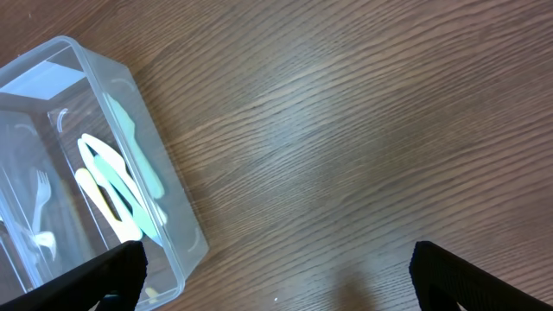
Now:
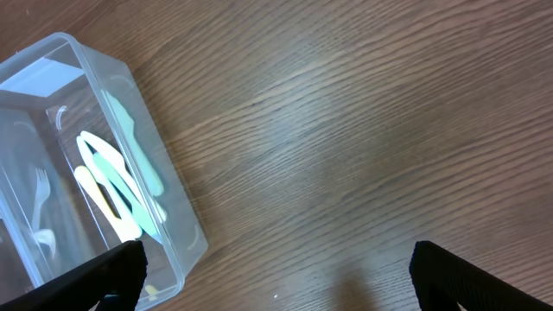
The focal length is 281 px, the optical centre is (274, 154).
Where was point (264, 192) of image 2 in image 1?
[265, 194]
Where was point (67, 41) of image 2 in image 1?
[69, 44]
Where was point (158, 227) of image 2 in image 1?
[159, 230]
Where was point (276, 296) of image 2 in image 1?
[276, 299]
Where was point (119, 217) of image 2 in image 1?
[120, 219]
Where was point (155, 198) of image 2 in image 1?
[155, 200]
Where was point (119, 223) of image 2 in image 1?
[120, 225]
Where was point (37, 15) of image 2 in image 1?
[39, 18]
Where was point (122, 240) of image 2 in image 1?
[122, 241]
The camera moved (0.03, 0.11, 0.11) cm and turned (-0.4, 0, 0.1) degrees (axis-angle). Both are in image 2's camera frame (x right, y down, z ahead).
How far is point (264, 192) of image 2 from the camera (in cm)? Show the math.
Match in image 1: (265, 194)
Lens distortion: small
With the camera's turn undone = (265, 194) rotated by (0.4, 0, -0.1) degrees = (265, 192)
Disparity in x = 265 - 264 = 1 px, too small to triangulate
Depth by eye ≈ 37.5 cm
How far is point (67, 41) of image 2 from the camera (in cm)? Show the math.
Match in image 1: (69, 44)
Lens distortion: small
With the camera's turn undone = (69, 44) rotated by (0.4, 0, -0.1) degrees = (68, 42)
Disparity in x = 68 - 67 = 1 px, too small to triangulate
Depth by eye ≈ 30.0 cm
